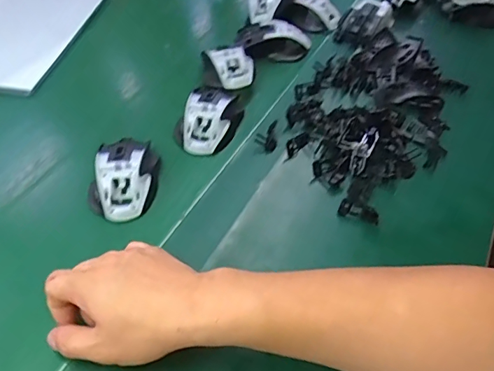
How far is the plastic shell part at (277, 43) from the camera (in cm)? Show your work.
Edge pixels: (236, 34), (311, 45)
Real span ≈ 11.7 cm
Span in pixels = √((311 - 236)² + (45 - 34)²) = 76 px
Focal length ≈ 460 px
Depth = focal length · real span / span in pixels = 460 · 11.7 / 76 = 70.8 cm
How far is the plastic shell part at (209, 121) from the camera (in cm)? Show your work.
Edge pixels: (222, 88), (194, 155)
Real span ≈ 9.3 cm
Span in pixels = √((222 - 194)² + (155 - 88)²) = 73 px
Depth = focal length · real span / span in pixels = 460 · 9.3 / 73 = 58.6 cm
